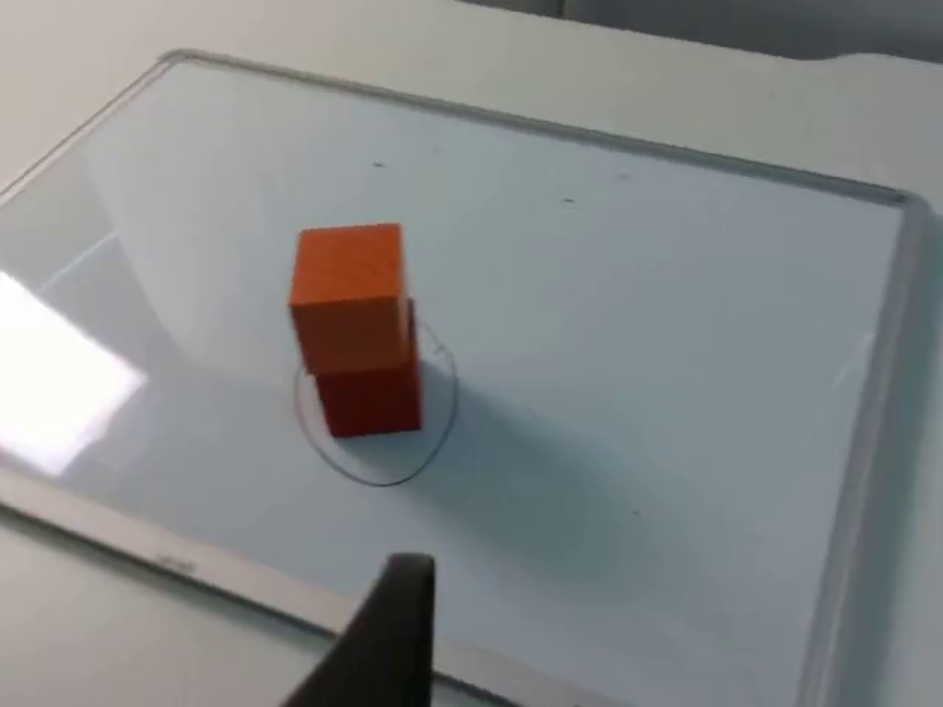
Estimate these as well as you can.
Question: Could you tell me the width of the orange cube seen at (x=349, y=287)?
1. 20 cm
2. 10 cm
3. 5 cm
4. 41 cm
Answer: 3. 5 cm

Question: Distance of the red cube seen at (x=370, y=399) from the lens?
1. 26 cm
2. 45 cm
3. 78 cm
4. 15 cm
Answer: 2. 45 cm

Question: What's the z-distance of the orange cube seen at (x=349, y=287) from the camera?
1. 57 cm
2. 81 cm
3. 40 cm
4. 116 cm
Answer: 3. 40 cm

